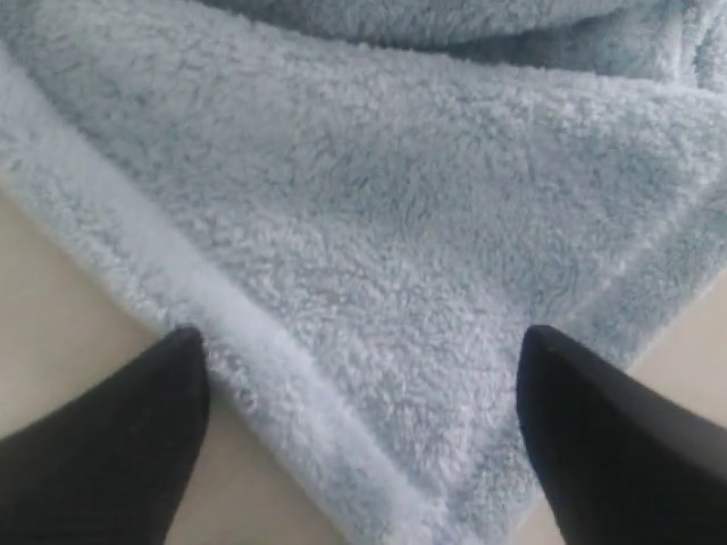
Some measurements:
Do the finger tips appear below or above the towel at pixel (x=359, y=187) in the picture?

In the picture, the finger tips are below the towel at pixel (x=359, y=187).

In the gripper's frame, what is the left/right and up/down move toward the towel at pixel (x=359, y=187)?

Go 2 millimetres left and 38 millimetres up.

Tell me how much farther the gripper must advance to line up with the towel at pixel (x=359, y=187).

Looks like 31 millimetres.

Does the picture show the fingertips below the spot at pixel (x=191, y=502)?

No.

